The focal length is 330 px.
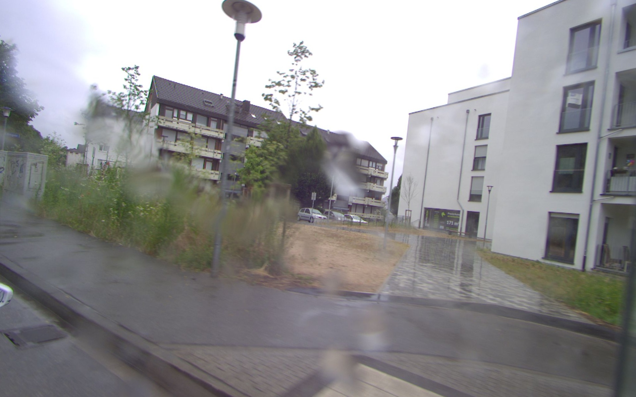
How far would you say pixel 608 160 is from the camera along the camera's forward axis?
15.1 m

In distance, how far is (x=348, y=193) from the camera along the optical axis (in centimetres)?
5904

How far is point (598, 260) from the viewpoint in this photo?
15309 millimetres

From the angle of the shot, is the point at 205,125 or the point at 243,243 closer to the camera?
the point at 243,243

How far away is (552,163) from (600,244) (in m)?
4.34

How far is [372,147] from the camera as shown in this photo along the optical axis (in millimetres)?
67402

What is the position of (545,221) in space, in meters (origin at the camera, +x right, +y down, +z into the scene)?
(11.75, 0.71, 17.01)

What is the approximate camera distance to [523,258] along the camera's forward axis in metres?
17.6

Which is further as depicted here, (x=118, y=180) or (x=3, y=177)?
(x=3, y=177)

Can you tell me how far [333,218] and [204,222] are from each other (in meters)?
22.9

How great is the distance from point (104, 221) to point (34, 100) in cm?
4003

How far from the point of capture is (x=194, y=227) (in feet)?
21.0

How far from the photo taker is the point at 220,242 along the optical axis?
509 cm

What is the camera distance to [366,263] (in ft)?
31.1

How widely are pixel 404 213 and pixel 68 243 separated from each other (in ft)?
119

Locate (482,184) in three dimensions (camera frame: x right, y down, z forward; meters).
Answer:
(15.58, -2.08, 31.32)

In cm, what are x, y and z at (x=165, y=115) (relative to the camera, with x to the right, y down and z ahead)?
(-1930, -1105, 4103)

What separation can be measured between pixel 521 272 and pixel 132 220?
12954 millimetres

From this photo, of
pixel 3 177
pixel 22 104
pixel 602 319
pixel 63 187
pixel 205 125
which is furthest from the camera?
pixel 205 125

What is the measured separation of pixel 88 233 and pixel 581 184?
20.0 metres

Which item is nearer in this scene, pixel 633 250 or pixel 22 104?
pixel 633 250

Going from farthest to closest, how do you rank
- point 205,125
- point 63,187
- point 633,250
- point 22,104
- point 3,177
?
1. point 205,125
2. point 22,104
3. point 633,250
4. point 3,177
5. point 63,187

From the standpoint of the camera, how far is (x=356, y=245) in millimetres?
14315
